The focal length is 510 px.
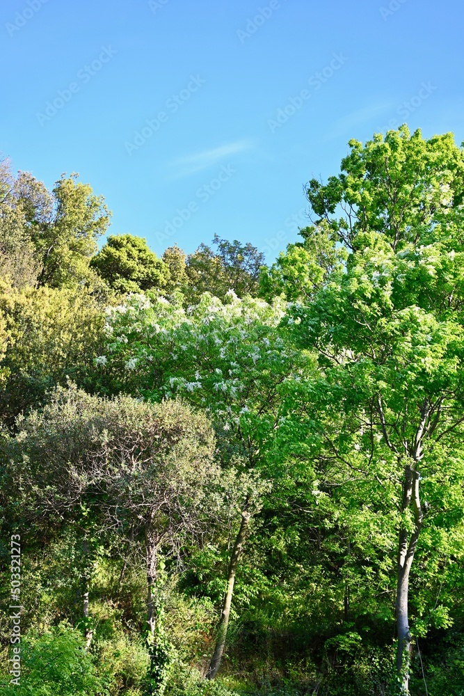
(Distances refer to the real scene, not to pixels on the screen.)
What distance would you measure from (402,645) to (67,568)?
23.3 ft

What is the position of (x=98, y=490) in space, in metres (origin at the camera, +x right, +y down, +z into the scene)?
(-2.79, 2.97, 10.75)

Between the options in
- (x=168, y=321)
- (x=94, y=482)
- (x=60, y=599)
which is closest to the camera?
(x=94, y=482)

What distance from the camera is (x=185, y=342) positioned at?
14.2 meters

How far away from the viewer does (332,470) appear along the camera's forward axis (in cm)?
1289

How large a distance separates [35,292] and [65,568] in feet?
41.1

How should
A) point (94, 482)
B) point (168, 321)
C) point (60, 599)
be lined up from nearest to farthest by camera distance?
point (94, 482), point (60, 599), point (168, 321)

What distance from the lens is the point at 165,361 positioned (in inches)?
582

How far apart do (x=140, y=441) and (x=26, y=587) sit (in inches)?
170

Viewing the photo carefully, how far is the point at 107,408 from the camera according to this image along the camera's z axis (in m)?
11.0

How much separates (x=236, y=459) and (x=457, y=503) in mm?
4633

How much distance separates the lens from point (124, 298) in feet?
63.8

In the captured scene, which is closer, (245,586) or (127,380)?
(245,586)

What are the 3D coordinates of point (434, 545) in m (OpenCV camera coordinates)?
(4.16, 4.05, 10.56)

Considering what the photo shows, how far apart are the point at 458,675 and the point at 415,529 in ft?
9.71

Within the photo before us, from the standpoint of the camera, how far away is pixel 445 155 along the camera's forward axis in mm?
15570

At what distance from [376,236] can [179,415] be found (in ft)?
26.6

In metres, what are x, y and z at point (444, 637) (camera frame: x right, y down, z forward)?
(5.19, 7.07, 12.55)

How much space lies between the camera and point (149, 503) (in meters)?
9.97

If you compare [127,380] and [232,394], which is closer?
[232,394]

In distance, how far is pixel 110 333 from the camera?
15844 millimetres

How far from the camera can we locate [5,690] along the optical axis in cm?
764
